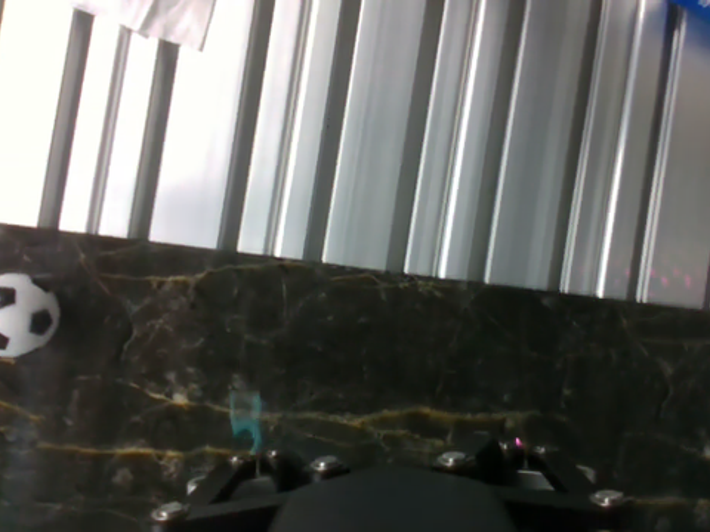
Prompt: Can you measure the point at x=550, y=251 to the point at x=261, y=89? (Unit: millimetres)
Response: 159 millimeters

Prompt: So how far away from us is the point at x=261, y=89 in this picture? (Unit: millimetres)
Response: 318 millimeters

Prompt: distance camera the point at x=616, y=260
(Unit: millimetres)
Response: 322 millimeters

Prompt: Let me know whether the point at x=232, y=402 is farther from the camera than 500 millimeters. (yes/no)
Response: No

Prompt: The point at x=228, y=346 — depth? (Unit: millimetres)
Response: 316 millimeters

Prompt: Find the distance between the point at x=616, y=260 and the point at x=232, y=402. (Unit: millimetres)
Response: 197 millimeters

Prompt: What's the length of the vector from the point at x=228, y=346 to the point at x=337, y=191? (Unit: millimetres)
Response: 89 millimeters

